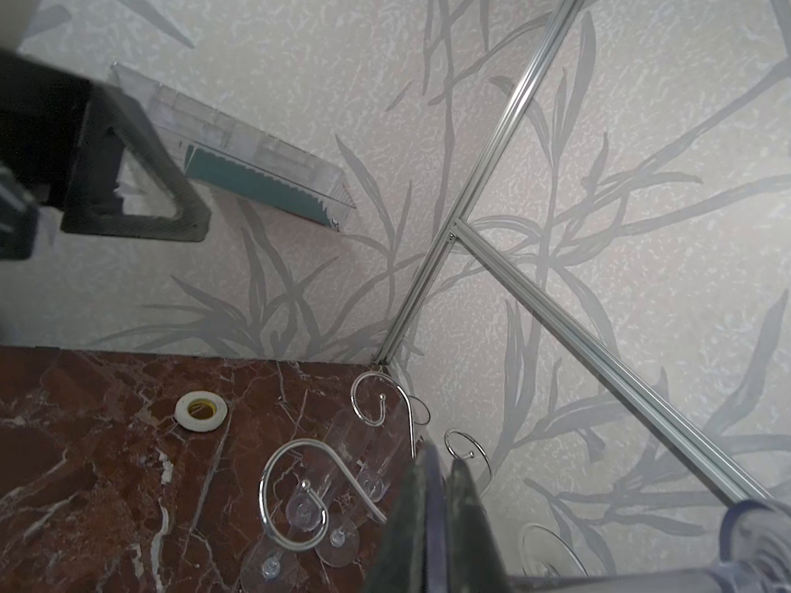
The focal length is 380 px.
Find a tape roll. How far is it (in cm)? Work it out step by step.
Pixel: (199, 407)
Endpoints: (201, 390), (201, 432)
Size in pixels = 432 - 390 = 42 px
Real size ≈ 6.6 cm
Depth = focal length * real size / size in pixels = 380 * 6.6 / 42 = 59.7 cm
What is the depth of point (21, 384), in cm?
51.6
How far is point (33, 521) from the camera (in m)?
0.411
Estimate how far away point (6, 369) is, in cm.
52.1
